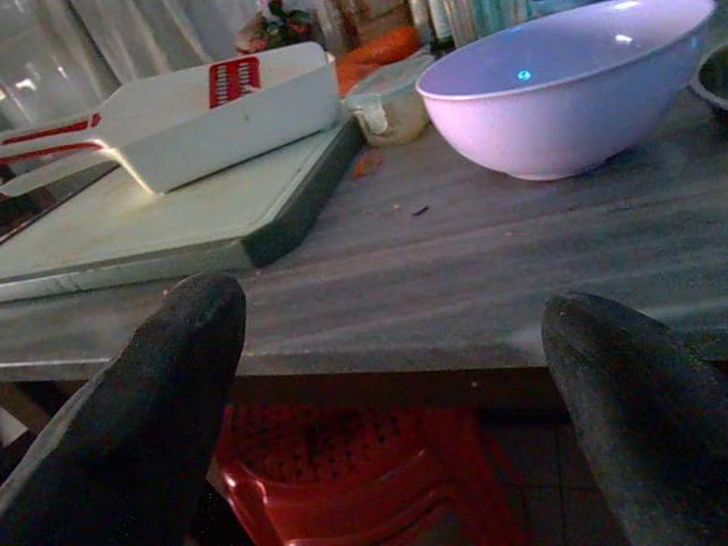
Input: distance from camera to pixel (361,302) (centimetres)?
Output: ~22.7 cm
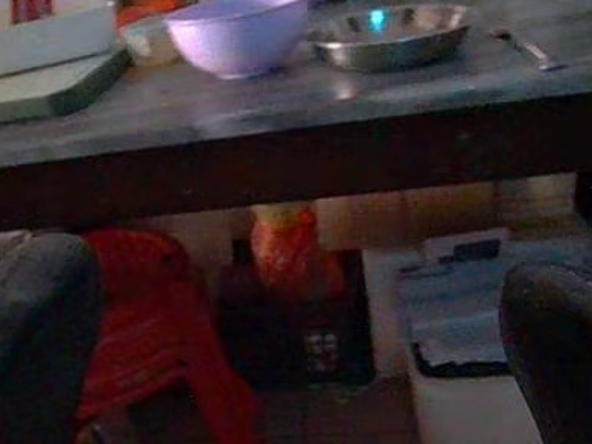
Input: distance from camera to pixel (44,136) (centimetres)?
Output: ~53.0 cm
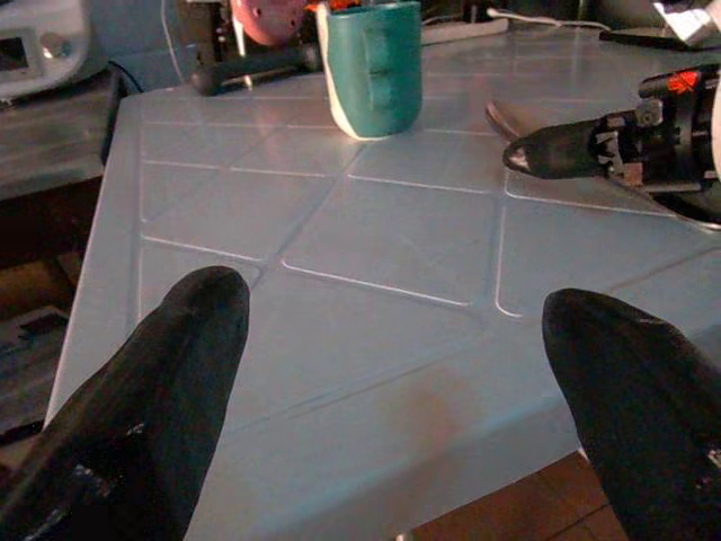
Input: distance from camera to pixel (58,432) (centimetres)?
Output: ~5.8 cm
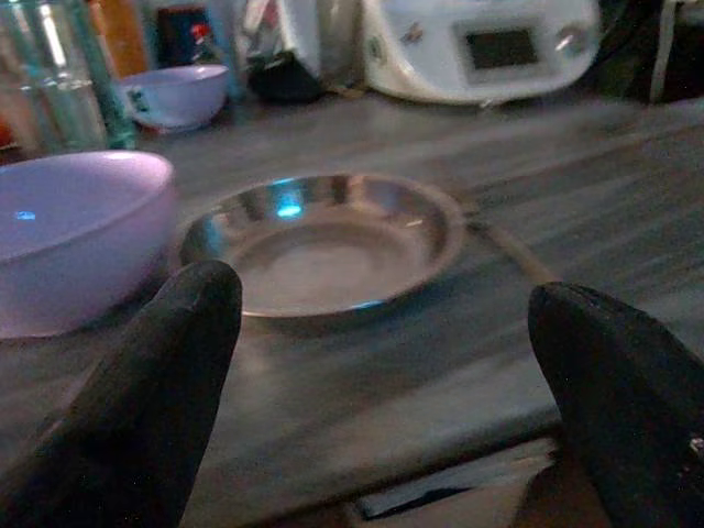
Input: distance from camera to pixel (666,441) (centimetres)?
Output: ~6.1 cm
